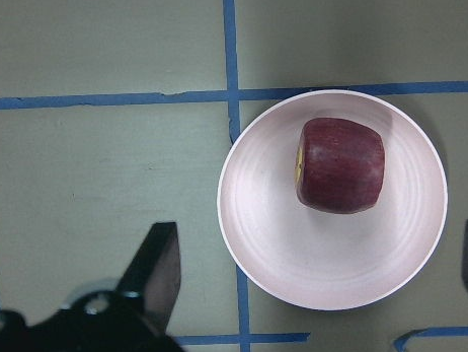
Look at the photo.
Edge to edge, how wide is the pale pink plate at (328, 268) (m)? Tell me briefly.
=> In reality, the pale pink plate at (328, 268) is 0.198m wide.
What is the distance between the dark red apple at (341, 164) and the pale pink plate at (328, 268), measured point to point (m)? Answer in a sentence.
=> The Euclidean distance from the dark red apple at (341, 164) to the pale pink plate at (328, 268) measures 0.138m.
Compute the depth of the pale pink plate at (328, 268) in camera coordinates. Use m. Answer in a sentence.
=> From the viewpoint of this photo, the pale pink plate at (328, 268) is 0.438m away.
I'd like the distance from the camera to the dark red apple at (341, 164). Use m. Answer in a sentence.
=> The image puts the dark red apple at (341, 164) at a depth of 0.348m.
